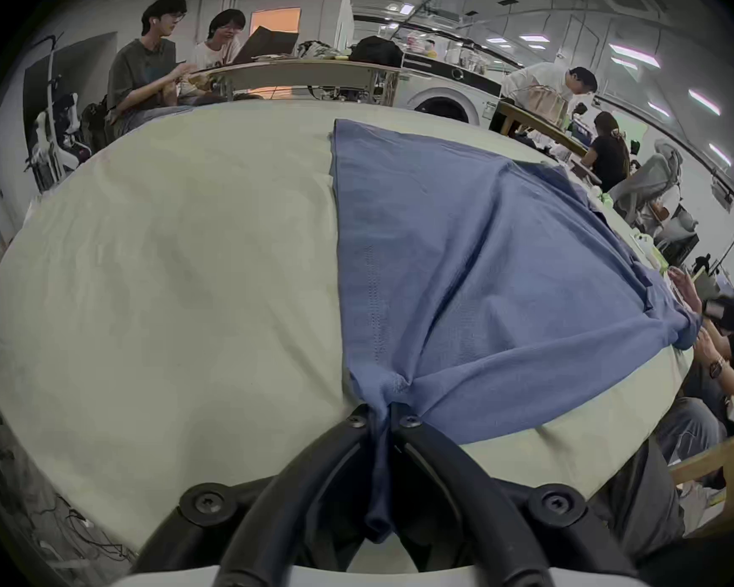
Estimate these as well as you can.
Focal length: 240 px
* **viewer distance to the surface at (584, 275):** 21.9 cm
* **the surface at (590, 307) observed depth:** 18.9 cm
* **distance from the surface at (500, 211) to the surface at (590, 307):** 15.7 cm
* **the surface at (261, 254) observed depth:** 14.4 cm
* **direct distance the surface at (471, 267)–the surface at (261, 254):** 16.4 cm
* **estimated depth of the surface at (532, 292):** 18.8 cm
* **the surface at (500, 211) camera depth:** 25.3 cm
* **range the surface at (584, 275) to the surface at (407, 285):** 24.9 cm
